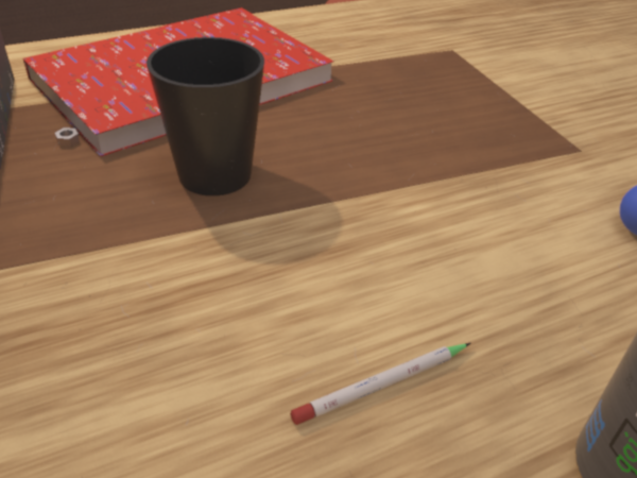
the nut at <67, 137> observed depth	50.6 cm
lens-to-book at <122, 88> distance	54.7 cm
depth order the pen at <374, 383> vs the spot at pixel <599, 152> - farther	The spot at pixel <599, 152>
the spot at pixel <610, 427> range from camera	27.5 cm
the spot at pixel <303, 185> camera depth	48.4 cm
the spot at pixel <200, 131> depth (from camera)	42.3 cm
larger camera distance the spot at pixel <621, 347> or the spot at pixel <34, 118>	The spot at pixel <34, 118>
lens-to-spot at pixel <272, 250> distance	42.5 cm
